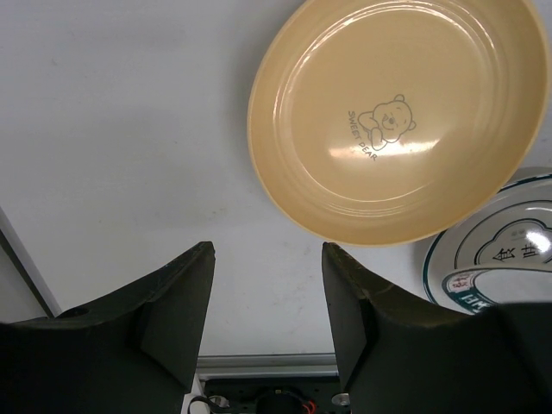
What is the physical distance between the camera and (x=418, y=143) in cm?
25.3

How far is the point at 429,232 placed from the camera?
27.1cm

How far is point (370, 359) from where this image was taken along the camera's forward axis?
0.071 meters

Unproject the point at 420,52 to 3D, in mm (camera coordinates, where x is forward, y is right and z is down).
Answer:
(219, 93, -105)

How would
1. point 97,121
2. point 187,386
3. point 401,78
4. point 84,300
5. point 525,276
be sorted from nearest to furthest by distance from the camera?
point 187,386 < point 401,78 < point 97,121 < point 525,276 < point 84,300

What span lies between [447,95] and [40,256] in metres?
0.398

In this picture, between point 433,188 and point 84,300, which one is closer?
point 433,188

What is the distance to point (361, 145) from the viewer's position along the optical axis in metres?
0.254

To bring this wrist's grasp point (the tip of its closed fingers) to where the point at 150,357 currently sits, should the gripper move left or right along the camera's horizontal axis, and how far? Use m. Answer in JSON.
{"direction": "left", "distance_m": 0.024}

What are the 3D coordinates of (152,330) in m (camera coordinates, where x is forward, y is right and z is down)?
(0.080, -0.030, 0.028)

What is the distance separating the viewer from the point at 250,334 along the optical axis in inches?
15.67

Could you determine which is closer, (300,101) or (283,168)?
(300,101)

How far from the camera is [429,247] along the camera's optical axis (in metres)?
0.320

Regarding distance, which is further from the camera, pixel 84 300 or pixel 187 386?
pixel 84 300

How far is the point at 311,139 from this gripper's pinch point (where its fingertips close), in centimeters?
12.6

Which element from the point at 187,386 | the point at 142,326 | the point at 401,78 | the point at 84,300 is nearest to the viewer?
the point at 142,326

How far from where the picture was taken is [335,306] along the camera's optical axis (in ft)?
0.372

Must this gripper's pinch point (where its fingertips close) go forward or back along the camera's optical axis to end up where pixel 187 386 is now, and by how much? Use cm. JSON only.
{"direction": "back", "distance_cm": 3.9}

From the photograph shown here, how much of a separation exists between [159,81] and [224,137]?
62mm

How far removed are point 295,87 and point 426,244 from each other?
0.195 metres

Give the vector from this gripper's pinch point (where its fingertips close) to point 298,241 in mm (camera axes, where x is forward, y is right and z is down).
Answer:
(172, 25, 11)

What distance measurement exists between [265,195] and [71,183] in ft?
0.563

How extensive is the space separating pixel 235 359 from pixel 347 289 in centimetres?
37.7

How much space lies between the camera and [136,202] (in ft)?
0.996

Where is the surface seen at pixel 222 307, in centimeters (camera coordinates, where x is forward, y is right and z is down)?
(37.5, -6.2, 10.6)

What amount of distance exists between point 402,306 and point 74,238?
339 millimetres

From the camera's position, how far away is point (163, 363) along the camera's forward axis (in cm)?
8.8
